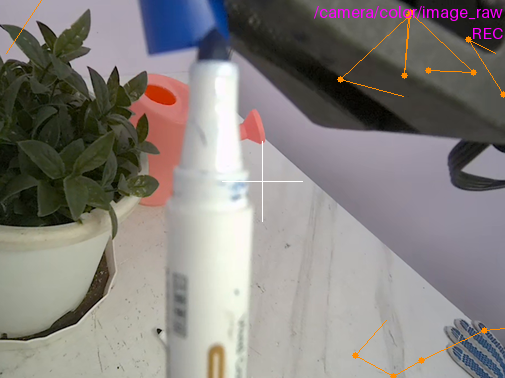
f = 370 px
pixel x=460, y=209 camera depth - 63.3 centimeters
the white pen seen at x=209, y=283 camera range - 5.2 centimeters
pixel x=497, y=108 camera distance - 7.7 centimeters
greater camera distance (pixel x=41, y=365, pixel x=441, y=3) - pixel x=41, y=365
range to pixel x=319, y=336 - 43.3 centimeters
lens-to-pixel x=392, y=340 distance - 48.7 centimeters
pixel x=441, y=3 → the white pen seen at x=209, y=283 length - 7.1 centimeters
